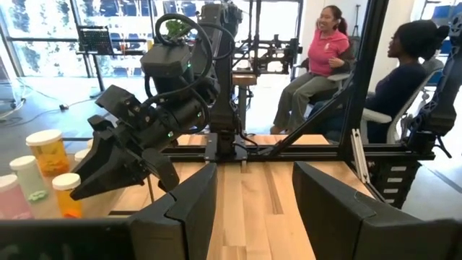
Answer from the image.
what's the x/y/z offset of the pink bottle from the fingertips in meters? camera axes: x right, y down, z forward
(-0.275, 0.074, 0.172)
